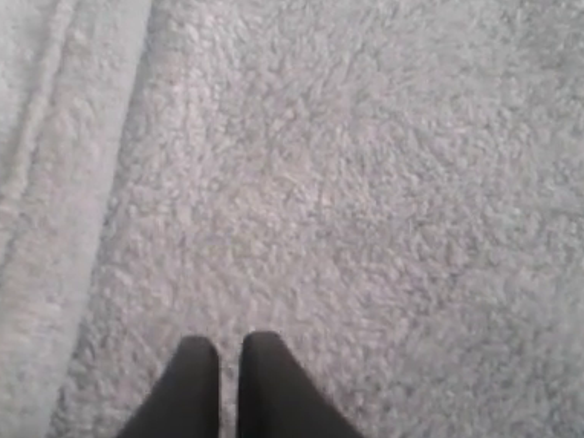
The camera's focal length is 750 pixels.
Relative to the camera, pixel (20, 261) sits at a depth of 15.4 cm.
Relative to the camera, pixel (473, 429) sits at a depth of 14.5 cm.
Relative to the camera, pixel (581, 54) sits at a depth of 18.4 cm.
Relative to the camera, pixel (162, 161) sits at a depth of 17.3 cm.
